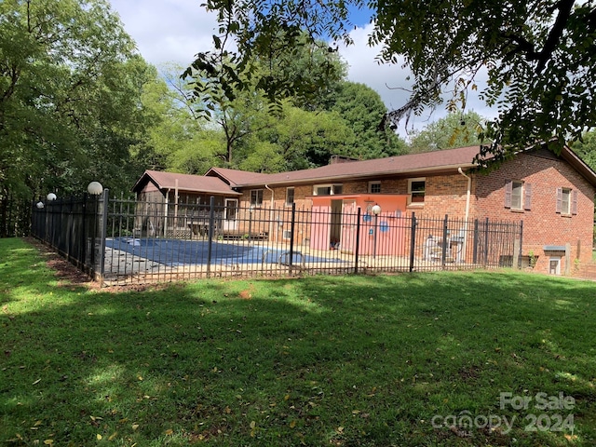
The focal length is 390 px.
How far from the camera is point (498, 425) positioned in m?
2.91

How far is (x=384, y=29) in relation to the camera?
384 cm

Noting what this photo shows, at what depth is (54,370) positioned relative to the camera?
361 cm

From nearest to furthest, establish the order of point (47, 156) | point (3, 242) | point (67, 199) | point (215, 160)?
point (67, 199), point (3, 242), point (47, 156), point (215, 160)

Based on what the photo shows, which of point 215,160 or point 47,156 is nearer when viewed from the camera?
point 47,156

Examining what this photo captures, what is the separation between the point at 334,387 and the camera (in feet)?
11.4

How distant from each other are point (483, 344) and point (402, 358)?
4.13 ft

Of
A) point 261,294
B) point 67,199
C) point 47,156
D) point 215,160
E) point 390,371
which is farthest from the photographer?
point 215,160

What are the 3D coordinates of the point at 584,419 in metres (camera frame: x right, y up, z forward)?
(2.20, -1.51, 2.98)

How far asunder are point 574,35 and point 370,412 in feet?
11.5

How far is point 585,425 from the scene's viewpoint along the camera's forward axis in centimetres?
289

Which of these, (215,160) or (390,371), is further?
(215,160)

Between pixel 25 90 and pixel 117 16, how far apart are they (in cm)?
890

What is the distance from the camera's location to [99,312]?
545cm

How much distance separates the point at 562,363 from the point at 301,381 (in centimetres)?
283

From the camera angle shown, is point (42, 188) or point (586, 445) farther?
point (42, 188)

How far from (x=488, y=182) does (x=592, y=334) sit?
10119 millimetres

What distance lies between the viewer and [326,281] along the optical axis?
8609 millimetres

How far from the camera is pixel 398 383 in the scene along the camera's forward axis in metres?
3.59

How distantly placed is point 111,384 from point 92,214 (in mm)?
5003

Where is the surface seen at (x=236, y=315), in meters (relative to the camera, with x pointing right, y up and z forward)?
(-0.89, -1.32, 5.59)

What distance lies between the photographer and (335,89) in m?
39.2

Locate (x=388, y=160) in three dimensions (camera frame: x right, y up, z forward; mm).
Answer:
(4459, 3087, 19031)
